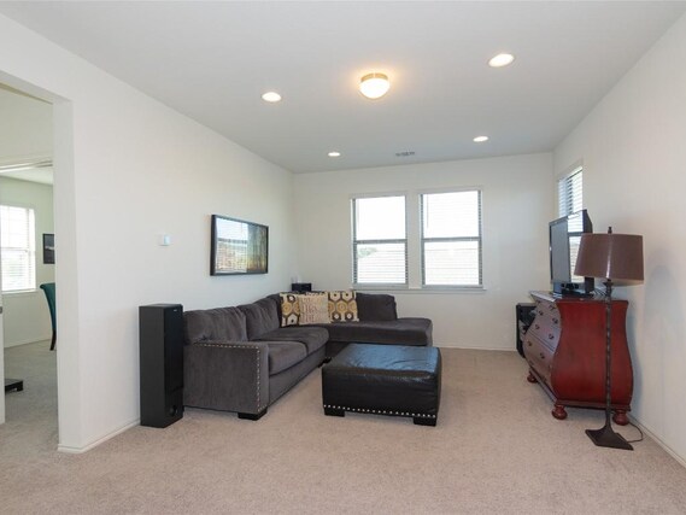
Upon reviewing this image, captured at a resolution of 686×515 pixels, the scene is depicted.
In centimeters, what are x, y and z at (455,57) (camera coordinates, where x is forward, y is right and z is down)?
(275, 77, -139)

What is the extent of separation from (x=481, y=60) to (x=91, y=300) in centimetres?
322

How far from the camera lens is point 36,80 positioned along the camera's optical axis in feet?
7.93

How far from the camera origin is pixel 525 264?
543 centimetres

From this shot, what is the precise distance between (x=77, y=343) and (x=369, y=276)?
414cm

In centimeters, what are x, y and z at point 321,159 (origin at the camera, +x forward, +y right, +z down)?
(552, -31, -136)

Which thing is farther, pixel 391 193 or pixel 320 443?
pixel 391 193

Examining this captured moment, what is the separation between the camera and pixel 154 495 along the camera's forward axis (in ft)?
6.98

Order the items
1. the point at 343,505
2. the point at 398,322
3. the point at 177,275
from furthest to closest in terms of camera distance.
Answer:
the point at 398,322 > the point at 177,275 > the point at 343,505

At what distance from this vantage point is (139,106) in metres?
3.23

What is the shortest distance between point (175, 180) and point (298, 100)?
4.45 ft

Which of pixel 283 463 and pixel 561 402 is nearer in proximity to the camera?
pixel 283 463

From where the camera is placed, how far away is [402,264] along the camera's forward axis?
5.97 metres

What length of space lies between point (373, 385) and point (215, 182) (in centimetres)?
272

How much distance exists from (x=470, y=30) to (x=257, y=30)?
51.4 inches

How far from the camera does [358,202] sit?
6176 millimetres

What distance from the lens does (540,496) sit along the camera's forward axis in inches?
82.5

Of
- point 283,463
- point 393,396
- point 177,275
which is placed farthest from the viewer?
point 177,275

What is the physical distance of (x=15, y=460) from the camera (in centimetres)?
252

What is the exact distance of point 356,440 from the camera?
2.76 m

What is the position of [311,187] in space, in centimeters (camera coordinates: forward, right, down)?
(634, -51, -112)

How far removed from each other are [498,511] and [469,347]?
148 inches

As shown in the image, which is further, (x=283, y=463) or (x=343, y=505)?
(x=283, y=463)
